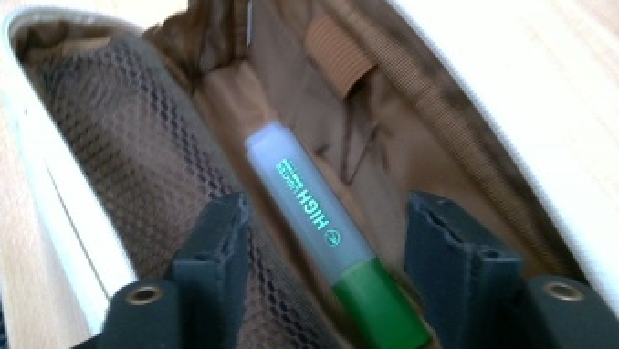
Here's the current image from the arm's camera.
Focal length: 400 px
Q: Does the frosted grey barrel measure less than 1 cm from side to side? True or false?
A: False
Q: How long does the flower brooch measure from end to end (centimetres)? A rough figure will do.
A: I don't see a flower brooch.
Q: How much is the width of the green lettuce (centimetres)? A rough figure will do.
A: No green lettuce in view, so I can't say.
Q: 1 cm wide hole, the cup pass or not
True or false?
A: The camera can't see the cup from here.
